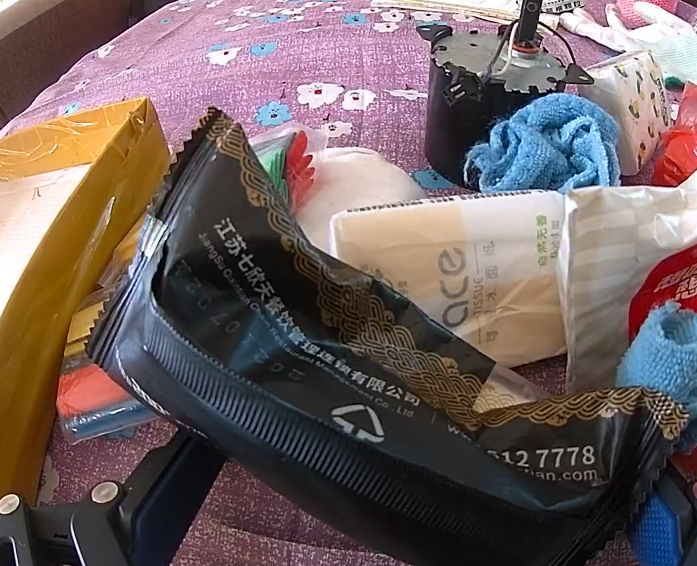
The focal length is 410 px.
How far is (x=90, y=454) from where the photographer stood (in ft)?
0.36

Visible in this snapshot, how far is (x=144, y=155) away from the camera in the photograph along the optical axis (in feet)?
0.56

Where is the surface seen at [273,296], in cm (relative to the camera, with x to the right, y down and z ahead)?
(-1.5, 0.3, 8.1)

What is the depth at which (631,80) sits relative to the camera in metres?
0.13

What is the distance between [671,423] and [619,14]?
16.77 inches

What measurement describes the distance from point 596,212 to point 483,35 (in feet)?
0.43

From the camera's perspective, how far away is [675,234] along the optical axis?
64 mm

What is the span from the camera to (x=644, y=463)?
0.180 ft

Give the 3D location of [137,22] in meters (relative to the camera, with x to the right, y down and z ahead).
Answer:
(-0.889, -1.025, 1.222)

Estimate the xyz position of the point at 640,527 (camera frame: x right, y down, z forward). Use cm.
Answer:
(6.1, 5.4, 5.9)

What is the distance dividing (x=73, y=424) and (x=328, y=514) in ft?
0.30

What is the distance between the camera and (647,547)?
2.14 inches

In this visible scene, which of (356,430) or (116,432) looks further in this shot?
(116,432)

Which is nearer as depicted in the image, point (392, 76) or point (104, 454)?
point (104, 454)

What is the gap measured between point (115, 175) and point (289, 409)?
0.14 metres

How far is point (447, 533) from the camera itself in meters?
0.06

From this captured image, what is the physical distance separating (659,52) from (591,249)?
1.004 ft

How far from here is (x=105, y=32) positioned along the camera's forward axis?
113.2 cm

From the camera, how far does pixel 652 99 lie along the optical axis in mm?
142

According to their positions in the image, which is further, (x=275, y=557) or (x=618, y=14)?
(x=618, y=14)

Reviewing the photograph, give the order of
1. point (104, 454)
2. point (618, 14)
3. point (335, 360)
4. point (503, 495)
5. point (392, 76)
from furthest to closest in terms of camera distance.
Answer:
point (618, 14)
point (392, 76)
point (104, 454)
point (335, 360)
point (503, 495)

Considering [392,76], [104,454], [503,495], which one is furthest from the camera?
[392,76]

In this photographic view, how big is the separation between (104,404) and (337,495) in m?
0.08
